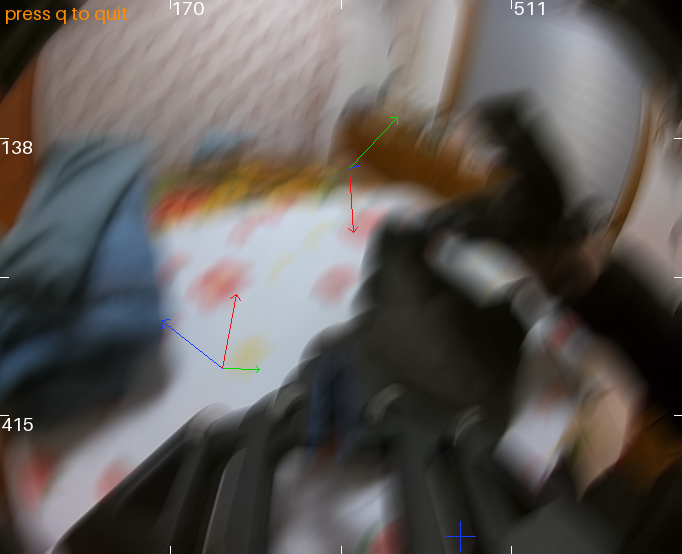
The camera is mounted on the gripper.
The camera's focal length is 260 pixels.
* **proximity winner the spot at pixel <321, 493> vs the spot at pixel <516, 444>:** spot at pixel <321, 493>
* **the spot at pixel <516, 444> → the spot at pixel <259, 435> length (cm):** 22.3
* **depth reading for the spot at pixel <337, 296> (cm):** 25.6
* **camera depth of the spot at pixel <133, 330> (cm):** 11.8
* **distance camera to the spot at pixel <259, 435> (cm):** 6.0
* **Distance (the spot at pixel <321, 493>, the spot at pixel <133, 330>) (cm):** 14.7
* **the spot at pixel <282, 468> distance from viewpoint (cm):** 13.3
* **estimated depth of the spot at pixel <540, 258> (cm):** 14.3
